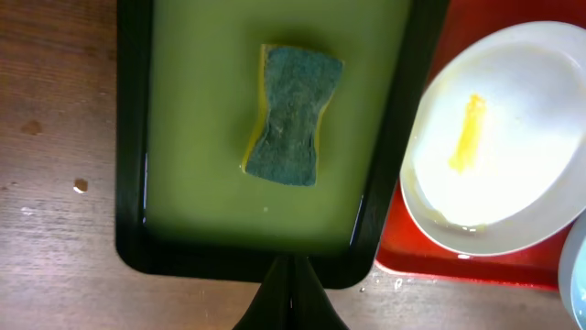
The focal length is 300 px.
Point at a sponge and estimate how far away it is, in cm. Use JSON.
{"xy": [299, 74], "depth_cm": 19.1}
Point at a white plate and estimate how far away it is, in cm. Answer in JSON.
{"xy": [493, 170], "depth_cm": 25.6}
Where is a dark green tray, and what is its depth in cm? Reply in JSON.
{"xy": [206, 261], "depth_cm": 23.5}
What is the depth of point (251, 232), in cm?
24.7
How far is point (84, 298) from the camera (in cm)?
25.7
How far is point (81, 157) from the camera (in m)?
0.221
